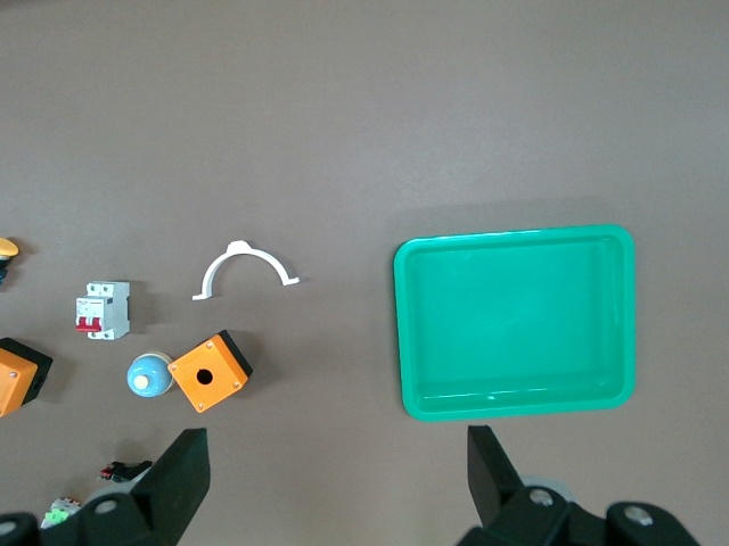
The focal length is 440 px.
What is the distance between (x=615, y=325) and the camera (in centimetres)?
63.3

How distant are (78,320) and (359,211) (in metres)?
0.400

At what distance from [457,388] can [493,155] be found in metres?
0.342

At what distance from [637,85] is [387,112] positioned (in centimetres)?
34.8

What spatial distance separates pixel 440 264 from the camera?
0.634m

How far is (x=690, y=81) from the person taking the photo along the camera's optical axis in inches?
23.82

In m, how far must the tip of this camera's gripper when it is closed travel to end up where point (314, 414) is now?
0.522

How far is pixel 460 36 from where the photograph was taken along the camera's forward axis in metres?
0.599

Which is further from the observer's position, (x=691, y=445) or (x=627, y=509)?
(x=691, y=445)

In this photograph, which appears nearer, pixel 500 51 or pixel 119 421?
pixel 500 51

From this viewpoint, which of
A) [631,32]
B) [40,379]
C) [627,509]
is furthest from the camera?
[40,379]

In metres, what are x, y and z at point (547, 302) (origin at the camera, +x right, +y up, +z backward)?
(0.262, -0.040, -0.640)

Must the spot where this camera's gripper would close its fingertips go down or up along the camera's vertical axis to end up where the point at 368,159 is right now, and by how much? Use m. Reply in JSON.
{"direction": "up", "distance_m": 0.221}

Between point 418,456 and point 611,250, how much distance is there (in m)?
0.414

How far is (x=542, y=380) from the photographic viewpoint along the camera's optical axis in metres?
0.652

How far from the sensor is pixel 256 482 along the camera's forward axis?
67.2 centimetres

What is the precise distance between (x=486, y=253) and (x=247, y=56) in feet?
1.416

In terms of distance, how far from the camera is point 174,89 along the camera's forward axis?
0.607 meters

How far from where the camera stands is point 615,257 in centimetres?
62.1

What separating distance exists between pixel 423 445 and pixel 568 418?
0.223m

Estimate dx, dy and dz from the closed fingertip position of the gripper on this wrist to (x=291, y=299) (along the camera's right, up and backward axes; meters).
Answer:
(-0.100, 0.024, -0.476)

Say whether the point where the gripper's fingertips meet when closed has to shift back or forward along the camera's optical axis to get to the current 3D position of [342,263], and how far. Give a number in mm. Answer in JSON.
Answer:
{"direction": "forward", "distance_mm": 470}

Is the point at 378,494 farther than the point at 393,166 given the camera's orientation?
Yes

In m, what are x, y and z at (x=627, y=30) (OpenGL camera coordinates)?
(0.356, 0.335, -0.597)

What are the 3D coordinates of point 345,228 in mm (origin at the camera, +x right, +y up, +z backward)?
(-31, 67, -628)

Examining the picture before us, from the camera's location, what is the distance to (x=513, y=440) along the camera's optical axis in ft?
2.177

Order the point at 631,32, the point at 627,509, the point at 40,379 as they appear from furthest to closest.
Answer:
the point at 40,379
the point at 631,32
the point at 627,509
